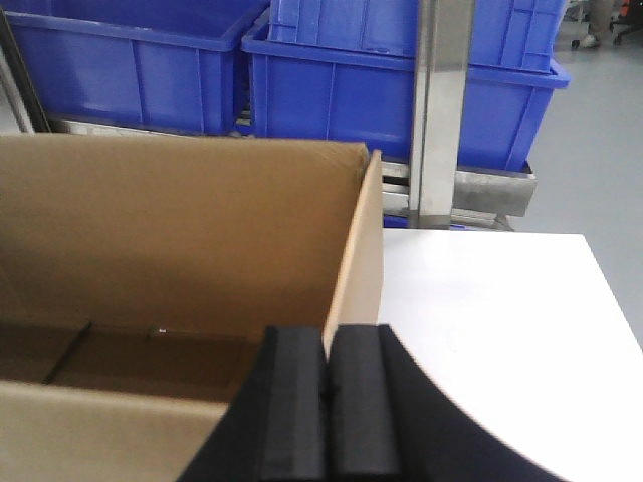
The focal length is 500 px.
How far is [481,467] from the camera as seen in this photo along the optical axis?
0.216 ft

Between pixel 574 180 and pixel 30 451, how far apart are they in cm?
241.0

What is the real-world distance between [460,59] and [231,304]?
0.402 metres

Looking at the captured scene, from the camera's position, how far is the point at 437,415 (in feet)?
0.257

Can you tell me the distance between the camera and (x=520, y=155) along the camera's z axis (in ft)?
2.504

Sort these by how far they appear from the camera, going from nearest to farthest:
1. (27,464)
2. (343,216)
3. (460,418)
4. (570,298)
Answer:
(460,418) < (27,464) < (343,216) < (570,298)

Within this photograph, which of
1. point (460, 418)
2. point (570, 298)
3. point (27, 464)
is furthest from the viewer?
point (570, 298)

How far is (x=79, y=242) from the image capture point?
1.659 ft

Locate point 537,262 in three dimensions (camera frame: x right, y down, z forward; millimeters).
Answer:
(282, 53, 672)

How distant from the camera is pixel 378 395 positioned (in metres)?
0.088

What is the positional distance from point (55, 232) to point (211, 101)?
352mm

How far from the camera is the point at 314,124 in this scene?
0.765m

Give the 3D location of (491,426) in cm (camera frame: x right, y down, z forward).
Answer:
(16.2, 19.7, 49.2)

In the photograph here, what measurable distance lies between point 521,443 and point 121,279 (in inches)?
16.84

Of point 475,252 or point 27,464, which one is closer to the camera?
point 27,464

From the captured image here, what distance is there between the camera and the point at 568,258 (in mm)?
676

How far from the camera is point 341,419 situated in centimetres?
8.2

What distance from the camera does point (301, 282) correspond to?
50.5 cm

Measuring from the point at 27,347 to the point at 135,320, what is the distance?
116 mm

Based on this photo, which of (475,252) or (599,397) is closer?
(599,397)

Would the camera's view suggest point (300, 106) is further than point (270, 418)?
Yes

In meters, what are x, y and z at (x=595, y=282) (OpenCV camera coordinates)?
(0.341, 0.076, 0.642)

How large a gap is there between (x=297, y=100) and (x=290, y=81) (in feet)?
0.097
